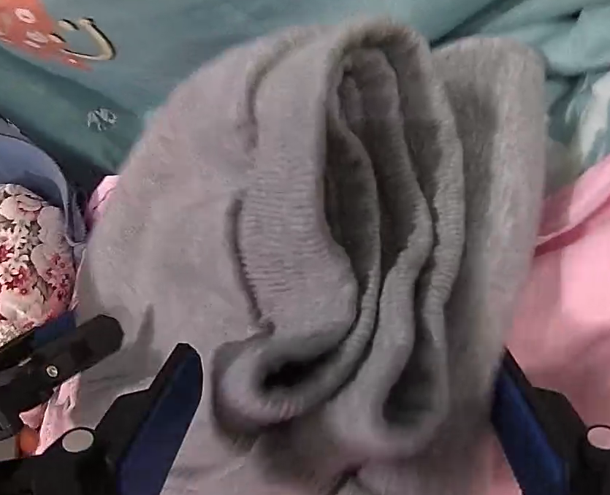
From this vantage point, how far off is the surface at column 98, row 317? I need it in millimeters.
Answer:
185 millimeters
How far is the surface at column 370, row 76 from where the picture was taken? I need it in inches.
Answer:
4.0 inches
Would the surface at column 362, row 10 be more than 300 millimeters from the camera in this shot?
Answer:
No
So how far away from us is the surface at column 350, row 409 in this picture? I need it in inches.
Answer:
3.9 inches
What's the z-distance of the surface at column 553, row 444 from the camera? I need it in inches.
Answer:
2.7 inches
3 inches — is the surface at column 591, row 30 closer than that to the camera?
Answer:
No
